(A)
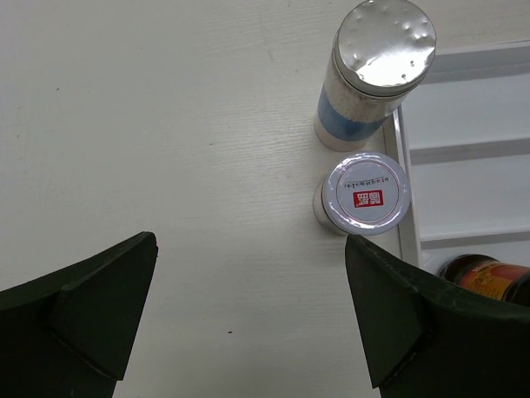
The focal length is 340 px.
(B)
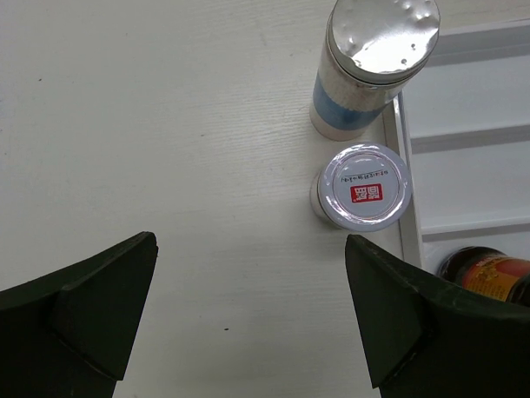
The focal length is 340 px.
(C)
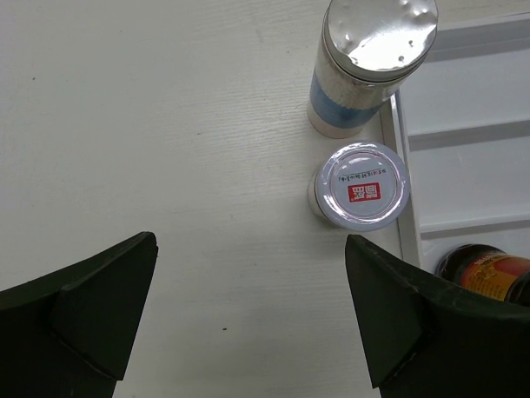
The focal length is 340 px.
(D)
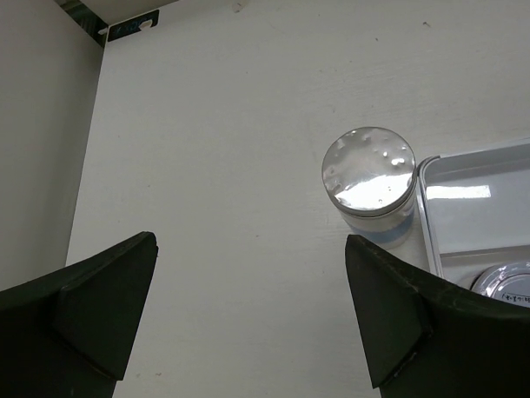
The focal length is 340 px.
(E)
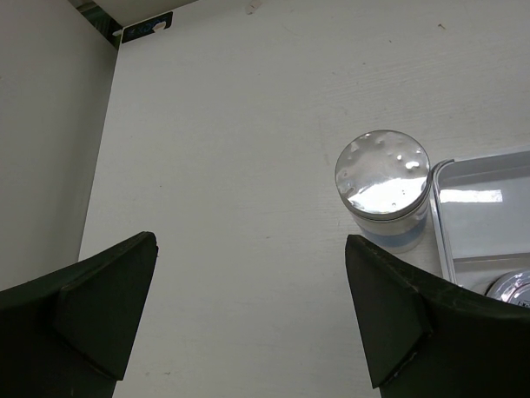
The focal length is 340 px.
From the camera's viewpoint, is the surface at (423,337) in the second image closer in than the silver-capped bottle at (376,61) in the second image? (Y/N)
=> Y
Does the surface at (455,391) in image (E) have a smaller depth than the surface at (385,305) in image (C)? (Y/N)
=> Y
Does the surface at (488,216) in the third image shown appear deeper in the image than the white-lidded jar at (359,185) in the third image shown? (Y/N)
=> Y
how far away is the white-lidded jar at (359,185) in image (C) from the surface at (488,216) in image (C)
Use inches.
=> about 6.4 inches
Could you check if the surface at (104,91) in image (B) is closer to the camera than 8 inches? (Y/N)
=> N
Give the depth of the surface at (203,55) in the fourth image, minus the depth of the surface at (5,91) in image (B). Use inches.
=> 6.1 inches
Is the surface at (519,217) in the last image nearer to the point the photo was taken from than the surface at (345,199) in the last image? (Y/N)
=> N
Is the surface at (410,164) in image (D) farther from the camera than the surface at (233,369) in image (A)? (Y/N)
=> N
